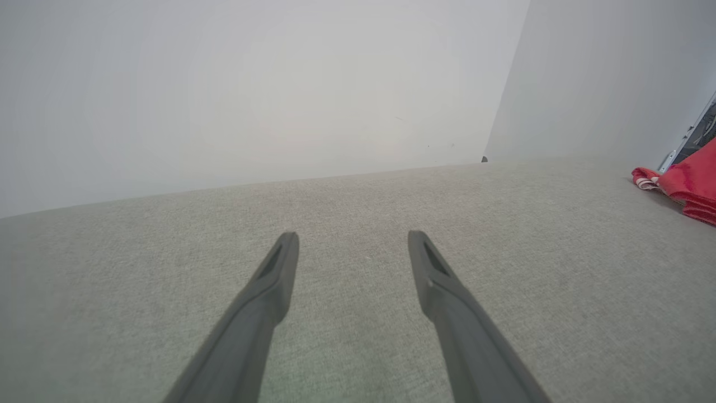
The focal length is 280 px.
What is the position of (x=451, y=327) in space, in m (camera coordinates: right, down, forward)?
(0.022, 0.033, 0.066)

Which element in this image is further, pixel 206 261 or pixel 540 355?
pixel 206 261

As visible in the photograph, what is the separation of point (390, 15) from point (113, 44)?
1.378 ft

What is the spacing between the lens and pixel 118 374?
5.32 inches

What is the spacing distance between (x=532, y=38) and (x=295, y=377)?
0.775 m

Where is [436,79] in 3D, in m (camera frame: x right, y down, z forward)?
(0.158, -0.234, 0.560)

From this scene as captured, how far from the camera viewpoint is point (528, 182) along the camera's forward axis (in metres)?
0.305

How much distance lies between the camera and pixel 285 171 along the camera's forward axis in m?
0.542

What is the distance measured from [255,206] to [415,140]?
439 mm

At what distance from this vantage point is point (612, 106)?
32.74 inches

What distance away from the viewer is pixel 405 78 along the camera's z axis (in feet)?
1.758

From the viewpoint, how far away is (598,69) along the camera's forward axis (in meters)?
0.728

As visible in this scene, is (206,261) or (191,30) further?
(191,30)

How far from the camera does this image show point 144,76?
1.279 feet

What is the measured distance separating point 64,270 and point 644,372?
38.9 cm

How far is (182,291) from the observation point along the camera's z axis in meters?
0.179
